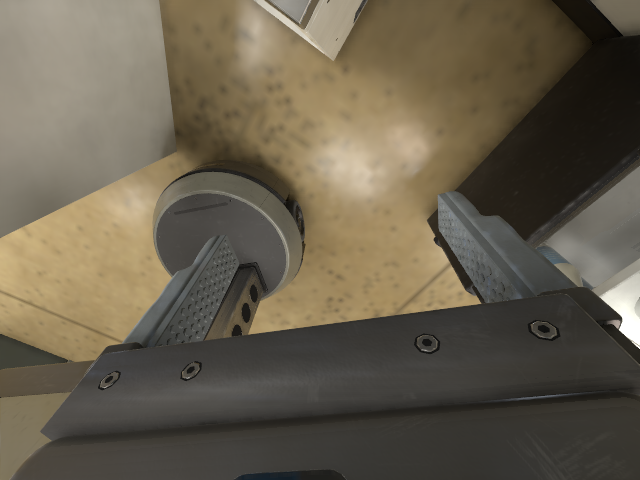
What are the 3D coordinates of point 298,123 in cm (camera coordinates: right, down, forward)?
(-7.6, -41.2, 102.6)

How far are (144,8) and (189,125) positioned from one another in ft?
1.106

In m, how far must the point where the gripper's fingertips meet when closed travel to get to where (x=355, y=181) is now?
0.999

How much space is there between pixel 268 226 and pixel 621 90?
0.960 metres

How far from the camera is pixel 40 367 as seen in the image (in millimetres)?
507

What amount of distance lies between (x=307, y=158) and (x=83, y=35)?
66.7 centimetres

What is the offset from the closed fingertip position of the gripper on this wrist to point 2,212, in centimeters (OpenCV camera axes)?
(-57.6, -4.5, 36.9)

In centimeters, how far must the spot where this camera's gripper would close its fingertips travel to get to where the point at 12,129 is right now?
69.1

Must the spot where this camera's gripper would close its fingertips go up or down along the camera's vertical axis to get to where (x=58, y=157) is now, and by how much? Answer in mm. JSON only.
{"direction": "up", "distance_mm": 170}

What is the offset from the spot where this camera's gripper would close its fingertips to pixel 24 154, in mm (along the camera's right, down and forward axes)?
(-559, -156, 392)

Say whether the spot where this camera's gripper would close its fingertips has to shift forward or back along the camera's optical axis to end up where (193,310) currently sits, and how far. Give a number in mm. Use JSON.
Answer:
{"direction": "back", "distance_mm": 36}

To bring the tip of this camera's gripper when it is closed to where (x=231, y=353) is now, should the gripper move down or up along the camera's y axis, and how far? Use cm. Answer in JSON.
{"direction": "down", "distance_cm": 3.0}

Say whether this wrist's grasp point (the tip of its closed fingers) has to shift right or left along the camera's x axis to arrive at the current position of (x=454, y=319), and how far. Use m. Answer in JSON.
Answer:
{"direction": "right", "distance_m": 0.022}

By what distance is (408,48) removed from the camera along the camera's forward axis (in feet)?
2.935

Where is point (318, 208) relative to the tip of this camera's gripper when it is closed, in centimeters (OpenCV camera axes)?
(-1.2, -12.4, 103.3)

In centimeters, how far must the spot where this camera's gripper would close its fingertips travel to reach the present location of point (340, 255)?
114.6

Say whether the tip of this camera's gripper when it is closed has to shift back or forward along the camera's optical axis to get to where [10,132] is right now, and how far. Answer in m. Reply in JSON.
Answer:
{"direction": "forward", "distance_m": 0.363}

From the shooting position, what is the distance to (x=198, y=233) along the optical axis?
0.984 metres

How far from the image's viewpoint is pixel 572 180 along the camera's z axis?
0.664 metres

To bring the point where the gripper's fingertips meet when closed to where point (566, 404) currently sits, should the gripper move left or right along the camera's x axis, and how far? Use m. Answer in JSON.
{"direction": "right", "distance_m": 0.031}
